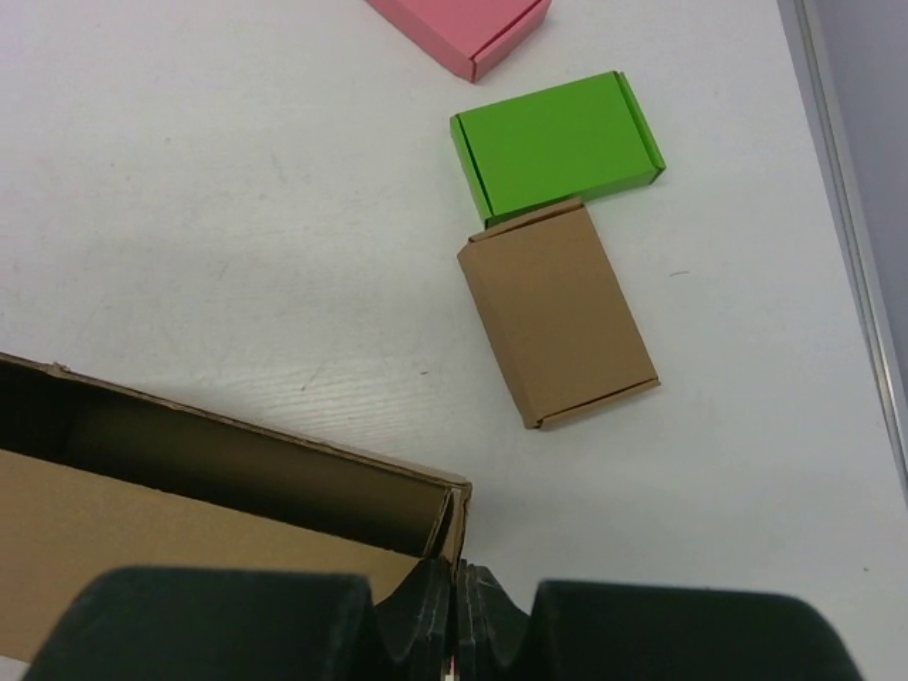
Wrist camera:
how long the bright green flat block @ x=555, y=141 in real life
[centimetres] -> Approx. 12.8 centimetres
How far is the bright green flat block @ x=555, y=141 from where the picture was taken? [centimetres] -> Approx. 37.2 centimetres
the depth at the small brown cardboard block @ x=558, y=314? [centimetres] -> Approx. 34.8 centimetres
